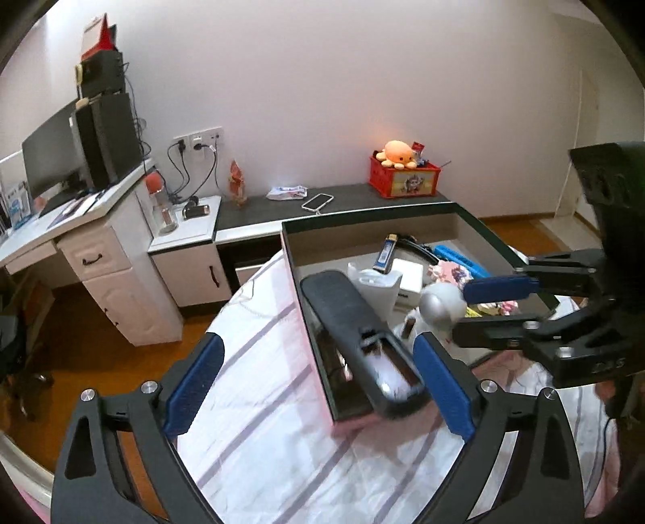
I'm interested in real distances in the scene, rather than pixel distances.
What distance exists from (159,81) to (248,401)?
49.61 inches

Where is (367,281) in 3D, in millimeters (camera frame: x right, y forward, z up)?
(48, 229, -15)

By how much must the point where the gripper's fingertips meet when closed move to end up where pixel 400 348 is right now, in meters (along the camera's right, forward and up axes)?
(0.057, 0.023, -0.021)

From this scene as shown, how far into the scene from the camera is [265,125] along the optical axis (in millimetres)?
1012

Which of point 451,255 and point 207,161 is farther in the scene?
point 207,161

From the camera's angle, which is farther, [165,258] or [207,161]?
[207,161]

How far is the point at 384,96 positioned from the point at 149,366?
5.736ft

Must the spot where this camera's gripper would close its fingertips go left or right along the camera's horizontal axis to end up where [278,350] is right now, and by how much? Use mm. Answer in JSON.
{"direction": "left", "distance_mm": 37}

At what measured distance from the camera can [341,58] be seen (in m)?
0.857

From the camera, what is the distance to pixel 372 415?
146mm

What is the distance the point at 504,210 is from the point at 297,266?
2.278 m

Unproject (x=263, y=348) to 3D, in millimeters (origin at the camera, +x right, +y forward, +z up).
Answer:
(-52, 231, -82)

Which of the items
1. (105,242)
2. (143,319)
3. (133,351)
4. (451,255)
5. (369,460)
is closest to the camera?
(369,460)

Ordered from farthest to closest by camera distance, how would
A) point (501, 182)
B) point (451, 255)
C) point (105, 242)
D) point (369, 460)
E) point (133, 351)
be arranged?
point (501, 182)
point (133, 351)
point (105, 242)
point (451, 255)
point (369, 460)

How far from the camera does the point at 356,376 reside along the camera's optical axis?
0.477 ft

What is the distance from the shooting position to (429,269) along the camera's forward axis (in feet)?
0.907

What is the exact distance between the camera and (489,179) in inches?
58.73

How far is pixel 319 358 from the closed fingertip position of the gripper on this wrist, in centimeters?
4.6

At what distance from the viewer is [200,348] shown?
93 millimetres

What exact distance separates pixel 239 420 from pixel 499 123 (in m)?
2.044

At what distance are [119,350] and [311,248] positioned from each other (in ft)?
4.215

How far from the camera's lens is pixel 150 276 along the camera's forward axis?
84.7 cm

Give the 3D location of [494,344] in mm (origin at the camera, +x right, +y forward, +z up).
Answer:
(92, 100, -41)

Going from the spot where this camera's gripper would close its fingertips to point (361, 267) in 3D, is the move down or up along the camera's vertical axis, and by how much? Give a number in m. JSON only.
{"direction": "up", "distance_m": 0.032}

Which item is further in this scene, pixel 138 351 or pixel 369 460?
pixel 138 351

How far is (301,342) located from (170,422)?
7.30 inches

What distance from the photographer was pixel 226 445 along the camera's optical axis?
0.507 ft
